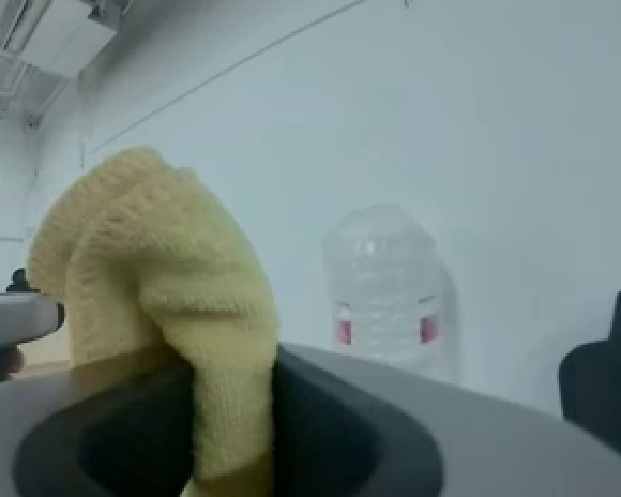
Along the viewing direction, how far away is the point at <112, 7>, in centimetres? 148.1 cm.
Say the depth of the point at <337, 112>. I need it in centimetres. Around 100.8 cm.
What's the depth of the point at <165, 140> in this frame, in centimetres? It's roughly 149.3 cm from the lens.
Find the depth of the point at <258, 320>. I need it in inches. Its depth is about 3.8 in.
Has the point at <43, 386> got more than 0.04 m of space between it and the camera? Yes
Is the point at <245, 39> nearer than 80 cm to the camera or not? No
